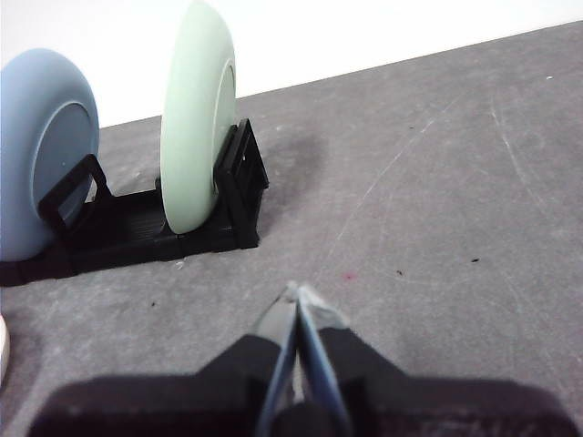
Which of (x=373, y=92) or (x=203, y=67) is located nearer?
(x=203, y=67)

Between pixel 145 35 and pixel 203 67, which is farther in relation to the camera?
pixel 145 35

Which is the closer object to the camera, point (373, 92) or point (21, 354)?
point (21, 354)

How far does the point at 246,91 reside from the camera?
76.6 centimetres

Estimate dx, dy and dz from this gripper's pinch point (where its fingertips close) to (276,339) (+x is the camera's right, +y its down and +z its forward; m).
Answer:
(-0.005, 0.002, -0.040)

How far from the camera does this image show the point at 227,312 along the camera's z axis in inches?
12.11

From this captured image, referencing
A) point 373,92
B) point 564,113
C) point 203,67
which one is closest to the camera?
point 203,67

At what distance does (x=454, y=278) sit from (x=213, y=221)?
0.677 feet

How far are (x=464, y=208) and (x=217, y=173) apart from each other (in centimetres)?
20.5

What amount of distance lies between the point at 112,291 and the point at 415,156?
32.3 cm

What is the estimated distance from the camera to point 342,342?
0.092m

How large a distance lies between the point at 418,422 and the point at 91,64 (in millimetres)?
848

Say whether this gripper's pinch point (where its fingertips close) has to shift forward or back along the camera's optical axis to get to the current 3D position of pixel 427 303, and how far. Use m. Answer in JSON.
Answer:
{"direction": "forward", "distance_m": 0.137}

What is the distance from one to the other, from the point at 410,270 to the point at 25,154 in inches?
12.20

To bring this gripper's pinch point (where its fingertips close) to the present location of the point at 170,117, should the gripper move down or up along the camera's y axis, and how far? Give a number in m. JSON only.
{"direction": "up", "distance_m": 0.092}

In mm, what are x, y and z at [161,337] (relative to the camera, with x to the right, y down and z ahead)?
(-101, 88, 303)

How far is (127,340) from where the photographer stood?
1.009 feet

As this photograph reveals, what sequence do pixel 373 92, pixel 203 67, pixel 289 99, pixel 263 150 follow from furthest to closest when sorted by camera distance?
pixel 289 99 > pixel 373 92 > pixel 263 150 > pixel 203 67

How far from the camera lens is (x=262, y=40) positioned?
2.346 ft

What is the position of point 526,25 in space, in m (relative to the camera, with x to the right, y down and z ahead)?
(0.377, -0.316, 0.680)

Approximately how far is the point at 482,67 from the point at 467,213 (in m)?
0.361

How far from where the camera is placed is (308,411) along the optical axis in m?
0.106

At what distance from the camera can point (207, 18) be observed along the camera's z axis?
1.012 feet

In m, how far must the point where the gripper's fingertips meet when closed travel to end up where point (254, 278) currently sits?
0.204

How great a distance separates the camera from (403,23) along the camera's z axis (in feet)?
2.264

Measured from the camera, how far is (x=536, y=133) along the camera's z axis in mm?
413

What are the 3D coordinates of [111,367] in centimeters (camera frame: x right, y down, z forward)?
(-13.1, 10.6, 28.9)
